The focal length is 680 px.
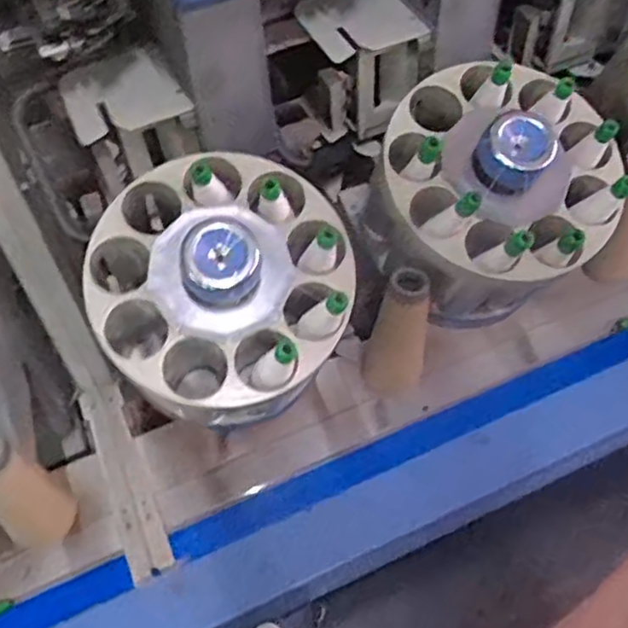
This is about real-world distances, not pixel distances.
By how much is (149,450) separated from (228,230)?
0.708 m

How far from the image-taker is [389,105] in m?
0.973

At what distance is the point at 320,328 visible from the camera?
0.646m

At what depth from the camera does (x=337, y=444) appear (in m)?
1.272

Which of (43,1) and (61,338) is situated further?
(61,338)

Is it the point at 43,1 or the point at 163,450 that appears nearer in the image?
the point at 43,1

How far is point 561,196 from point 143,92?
1.619 feet

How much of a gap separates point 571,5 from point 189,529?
1.052 meters

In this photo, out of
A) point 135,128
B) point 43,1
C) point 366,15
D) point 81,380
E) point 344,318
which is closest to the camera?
point 344,318

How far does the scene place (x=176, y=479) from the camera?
1.219 m

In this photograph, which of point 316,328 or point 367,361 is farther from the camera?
point 367,361

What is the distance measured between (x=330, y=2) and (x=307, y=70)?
0.103 metres

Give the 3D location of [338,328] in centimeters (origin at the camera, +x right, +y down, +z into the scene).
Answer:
(2.2, 1.4, 63.8)

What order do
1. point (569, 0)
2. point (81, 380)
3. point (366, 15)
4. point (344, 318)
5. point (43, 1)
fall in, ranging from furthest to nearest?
point (81, 380)
point (569, 0)
point (366, 15)
point (43, 1)
point (344, 318)

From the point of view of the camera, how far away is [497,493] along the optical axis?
3.833ft

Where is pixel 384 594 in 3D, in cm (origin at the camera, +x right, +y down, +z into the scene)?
(13.3, 53.3, 133.1)

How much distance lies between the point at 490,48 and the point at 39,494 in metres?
0.943

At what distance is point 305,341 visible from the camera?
2.072ft

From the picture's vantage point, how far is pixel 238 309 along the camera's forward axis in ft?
2.031

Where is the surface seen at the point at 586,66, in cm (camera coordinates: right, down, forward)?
(46.1, -41.8, 115.5)

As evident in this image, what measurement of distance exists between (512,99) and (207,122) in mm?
347

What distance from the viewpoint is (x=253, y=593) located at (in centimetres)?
108.1

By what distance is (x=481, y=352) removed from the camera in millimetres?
1365
